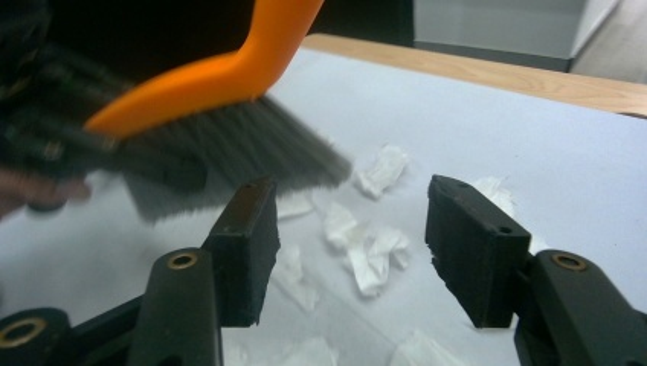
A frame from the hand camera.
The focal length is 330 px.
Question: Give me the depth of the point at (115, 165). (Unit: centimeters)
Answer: roughly 16.3 centimeters

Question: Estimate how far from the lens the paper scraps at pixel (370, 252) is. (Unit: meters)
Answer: roughly 0.234 meters

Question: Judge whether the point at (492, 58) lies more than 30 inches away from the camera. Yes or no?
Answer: yes

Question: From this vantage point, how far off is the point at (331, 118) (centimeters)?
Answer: roughly 39.8 centimeters

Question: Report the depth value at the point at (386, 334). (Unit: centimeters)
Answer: roughly 20.4 centimeters

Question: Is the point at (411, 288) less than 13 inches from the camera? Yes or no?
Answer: yes

